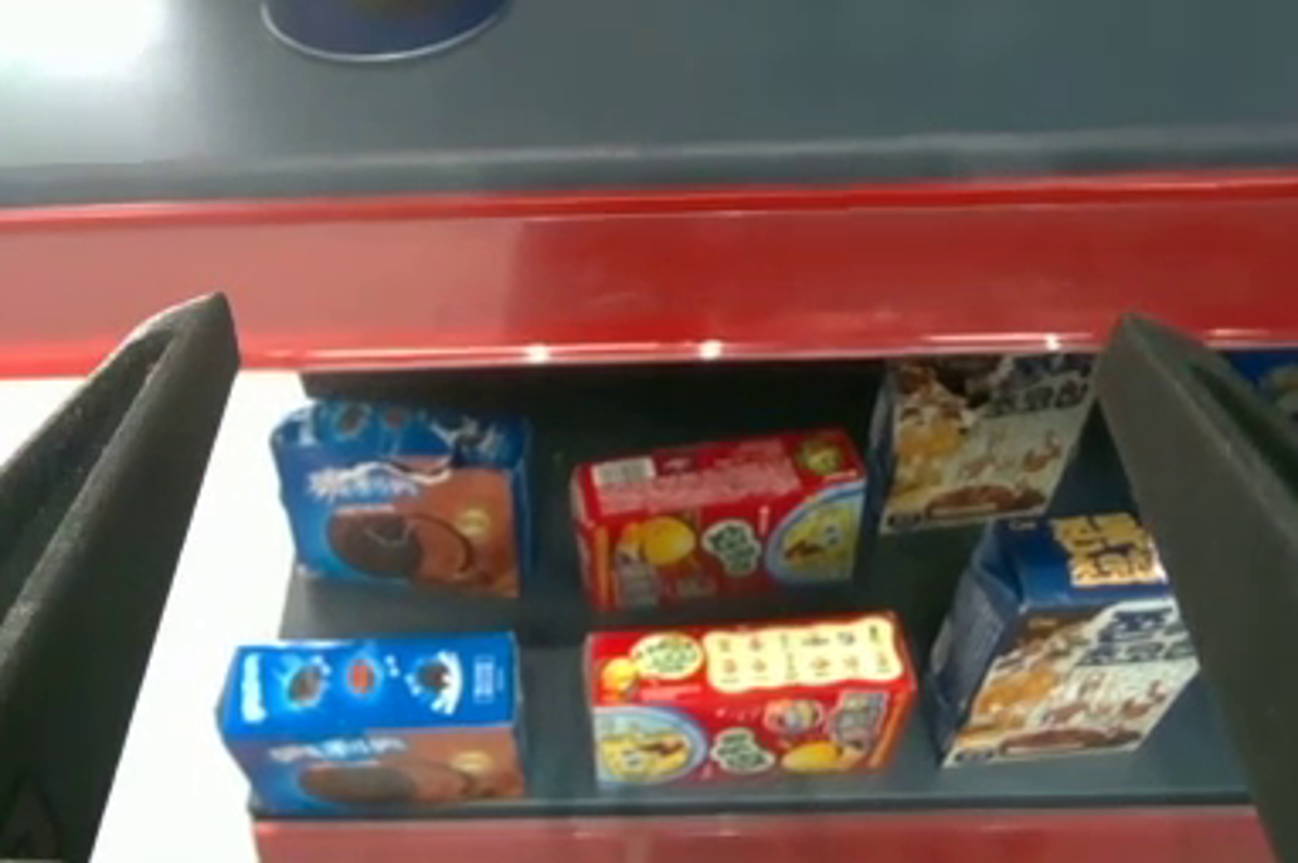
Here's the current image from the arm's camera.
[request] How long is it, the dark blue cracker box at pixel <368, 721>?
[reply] Approximately 0.131 m
